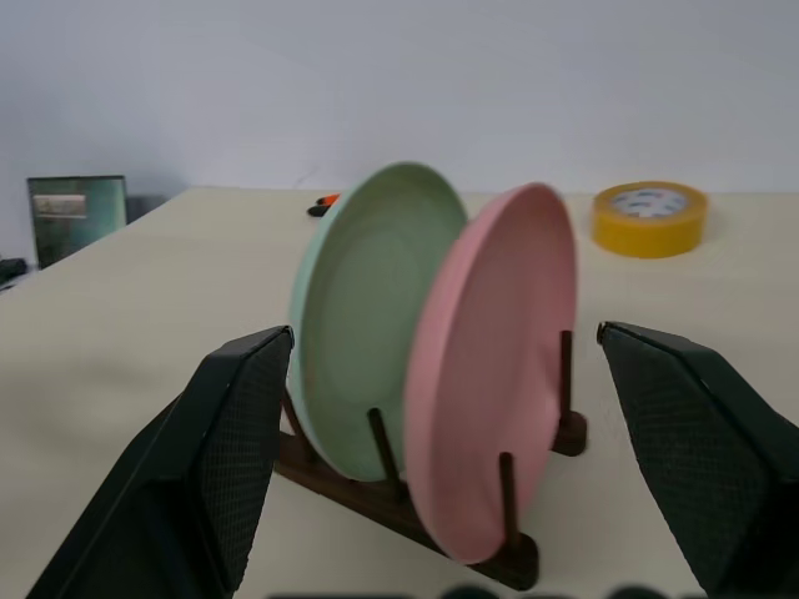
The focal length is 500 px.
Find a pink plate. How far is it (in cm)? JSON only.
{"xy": [519, 318], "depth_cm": 30.4}
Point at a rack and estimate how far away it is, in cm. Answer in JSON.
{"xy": [383, 502], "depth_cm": 30.5}
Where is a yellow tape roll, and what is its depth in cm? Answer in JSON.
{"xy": [647, 219], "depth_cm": 49.1}
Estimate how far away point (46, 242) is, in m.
1.035
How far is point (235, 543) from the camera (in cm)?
7.0
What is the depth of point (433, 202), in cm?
30.3
